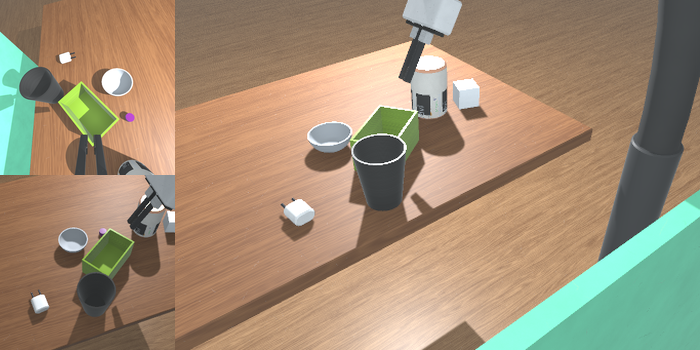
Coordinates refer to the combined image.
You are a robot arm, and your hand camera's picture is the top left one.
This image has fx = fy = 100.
Is the gap between the camera and the bowl at x=117, y=82 smaller than 70 centimeters?
yes
Is the gap between the camera and the cap at x=129, y=117 smaller than 11 centimeters?
no
Is the gap between the camera and the bin at x=88, y=111 smaller than 14 centimeters?
no
Is the gap between the camera and the charger at x=66, y=57 smaller than 60 centimeters?
yes
Is the gap between the camera and pixel x=157, y=110 smaller than 10 centimeters?
no
Is the gap between the camera and the cup at x=40, y=85 smaller than 40 centimeters?
yes
What depth would a depth sensor at the camera report for pixel x=12, y=163? Answer in a sentence.
The range from the camera to pixel x=12, y=163 is 57.4 centimeters.
